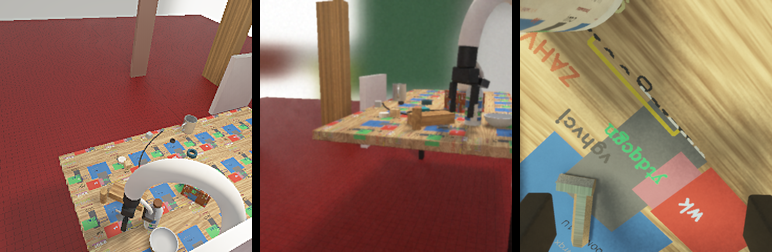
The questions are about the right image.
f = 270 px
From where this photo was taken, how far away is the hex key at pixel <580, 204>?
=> 0.140 meters
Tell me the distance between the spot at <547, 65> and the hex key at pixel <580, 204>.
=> 0.072 meters
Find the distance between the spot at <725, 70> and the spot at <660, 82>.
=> 0.030 meters
